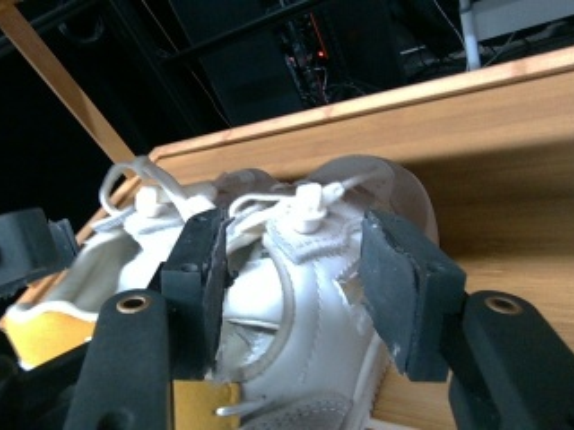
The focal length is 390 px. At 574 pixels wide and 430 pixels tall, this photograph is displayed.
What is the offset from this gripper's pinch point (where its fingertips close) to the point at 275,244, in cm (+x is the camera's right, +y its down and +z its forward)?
(-0.4, 0.1, -2.0)

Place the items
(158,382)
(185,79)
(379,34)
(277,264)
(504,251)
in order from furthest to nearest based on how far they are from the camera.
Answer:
1. (379,34)
2. (185,79)
3. (504,251)
4. (277,264)
5. (158,382)

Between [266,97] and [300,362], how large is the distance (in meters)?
1.65

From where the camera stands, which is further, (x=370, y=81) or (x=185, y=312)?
(x=370, y=81)

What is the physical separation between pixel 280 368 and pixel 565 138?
0.18 metres

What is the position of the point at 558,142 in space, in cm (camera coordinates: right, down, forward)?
(12.7, -3.4, 19.1)

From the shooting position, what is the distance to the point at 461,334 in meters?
0.07

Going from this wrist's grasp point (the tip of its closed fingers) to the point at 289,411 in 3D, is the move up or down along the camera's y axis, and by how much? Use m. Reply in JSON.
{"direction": "down", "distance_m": 0.036}

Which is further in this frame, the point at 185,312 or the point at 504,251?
the point at 504,251

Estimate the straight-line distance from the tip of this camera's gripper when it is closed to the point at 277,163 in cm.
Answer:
18.0

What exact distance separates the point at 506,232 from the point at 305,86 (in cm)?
173.4

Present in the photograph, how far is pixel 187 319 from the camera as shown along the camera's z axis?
0.236 ft

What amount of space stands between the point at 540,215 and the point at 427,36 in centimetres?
200.8

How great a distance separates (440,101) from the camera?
257mm

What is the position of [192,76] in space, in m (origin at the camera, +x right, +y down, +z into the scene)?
(-0.364, -0.536, 1.478)

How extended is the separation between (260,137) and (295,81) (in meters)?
1.42

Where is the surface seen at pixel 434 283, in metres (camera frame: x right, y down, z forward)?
(0.026, 0.012, 0.072)

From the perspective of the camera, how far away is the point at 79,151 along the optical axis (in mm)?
1168

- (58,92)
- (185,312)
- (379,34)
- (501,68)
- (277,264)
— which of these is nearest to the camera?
(185,312)

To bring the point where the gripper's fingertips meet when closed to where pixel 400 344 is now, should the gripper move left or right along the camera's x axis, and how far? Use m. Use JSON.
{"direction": "right", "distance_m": 0.022}

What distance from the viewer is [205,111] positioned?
158.1 cm

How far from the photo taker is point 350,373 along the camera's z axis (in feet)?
0.30

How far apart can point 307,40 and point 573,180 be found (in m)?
1.83

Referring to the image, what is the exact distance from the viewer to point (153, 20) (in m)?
1.31

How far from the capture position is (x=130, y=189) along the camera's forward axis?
0.36m

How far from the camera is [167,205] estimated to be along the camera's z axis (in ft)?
0.46

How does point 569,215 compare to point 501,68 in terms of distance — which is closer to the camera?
point 569,215
